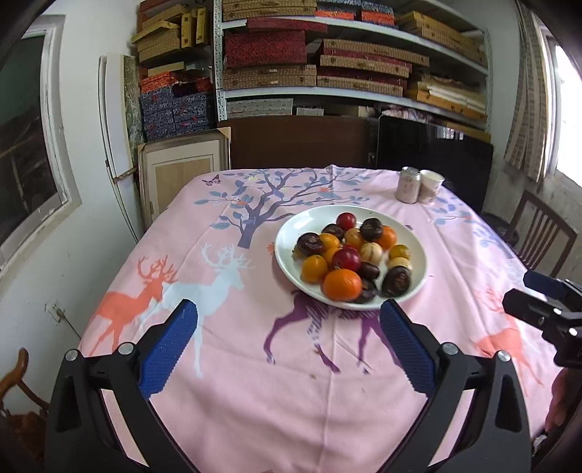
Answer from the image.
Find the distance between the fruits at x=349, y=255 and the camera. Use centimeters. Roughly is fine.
29 cm.
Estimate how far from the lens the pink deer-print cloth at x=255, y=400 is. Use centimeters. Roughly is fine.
19 cm.
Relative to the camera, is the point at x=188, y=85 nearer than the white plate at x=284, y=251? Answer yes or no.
No.
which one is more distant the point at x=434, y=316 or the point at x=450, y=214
The point at x=450, y=214.
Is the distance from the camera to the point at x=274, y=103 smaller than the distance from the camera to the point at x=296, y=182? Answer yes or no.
No.
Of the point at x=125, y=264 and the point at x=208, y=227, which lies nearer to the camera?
The point at x=125, y=264.
